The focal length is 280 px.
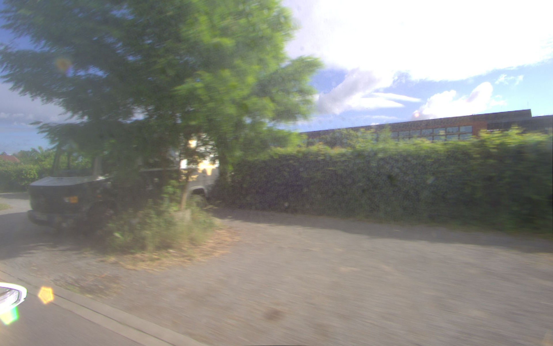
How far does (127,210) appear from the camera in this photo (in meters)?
6.18

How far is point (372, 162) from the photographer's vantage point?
8.60m

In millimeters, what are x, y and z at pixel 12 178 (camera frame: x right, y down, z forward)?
(-23031, 12, 24674)

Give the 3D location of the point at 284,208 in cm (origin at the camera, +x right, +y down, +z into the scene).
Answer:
(25, 104, 997)

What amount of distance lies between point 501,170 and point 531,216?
3.93 ft

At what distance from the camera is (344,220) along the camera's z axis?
7862mm

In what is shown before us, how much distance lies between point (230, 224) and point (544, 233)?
7032 millimetres

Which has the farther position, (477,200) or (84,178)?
(477,200)

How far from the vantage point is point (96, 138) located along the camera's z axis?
4.99 m

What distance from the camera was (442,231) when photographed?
6330 millimetres

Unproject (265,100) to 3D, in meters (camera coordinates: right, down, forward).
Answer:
(-0.19, -1.26, 4.78)

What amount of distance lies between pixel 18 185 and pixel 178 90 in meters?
29.1

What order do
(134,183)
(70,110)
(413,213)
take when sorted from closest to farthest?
(70,110) → (134,183) → (413,213)

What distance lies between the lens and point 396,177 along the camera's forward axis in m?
8.42

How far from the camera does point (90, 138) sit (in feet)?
16.2

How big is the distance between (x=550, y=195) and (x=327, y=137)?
2595cm

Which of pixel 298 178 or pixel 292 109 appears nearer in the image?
pixel 292 109

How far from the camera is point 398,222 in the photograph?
24.3ft

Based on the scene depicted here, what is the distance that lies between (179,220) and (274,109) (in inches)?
112

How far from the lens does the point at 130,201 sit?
6801mm

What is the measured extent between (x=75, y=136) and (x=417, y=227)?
7362 millimetres

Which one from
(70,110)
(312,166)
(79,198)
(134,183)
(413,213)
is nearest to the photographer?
(70,110)
